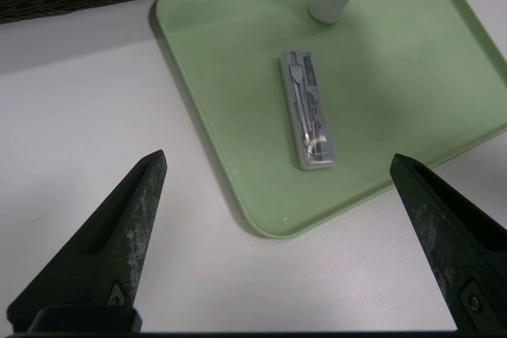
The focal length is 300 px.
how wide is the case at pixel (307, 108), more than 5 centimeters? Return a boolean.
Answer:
False
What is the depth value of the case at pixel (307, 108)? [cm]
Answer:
28.7 centimeters
